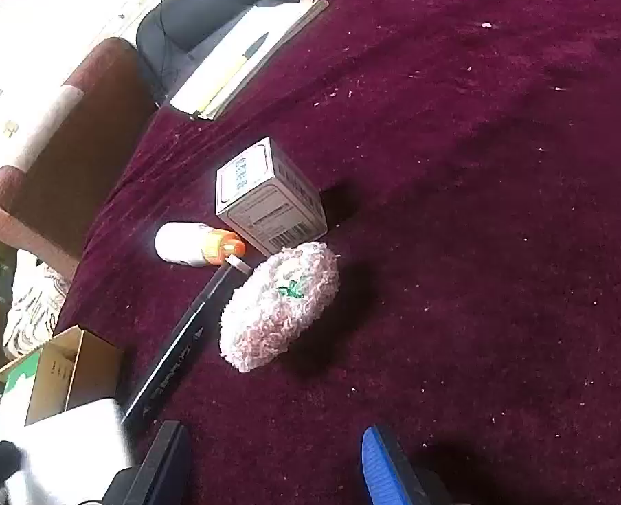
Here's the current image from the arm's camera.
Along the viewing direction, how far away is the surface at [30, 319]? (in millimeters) 1863
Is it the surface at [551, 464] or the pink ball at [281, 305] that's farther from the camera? pink ball at [281, 305]
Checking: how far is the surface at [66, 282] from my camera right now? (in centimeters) 133
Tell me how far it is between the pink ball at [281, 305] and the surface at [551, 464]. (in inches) 4
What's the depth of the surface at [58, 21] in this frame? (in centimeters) 145
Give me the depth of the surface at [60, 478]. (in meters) 0.15
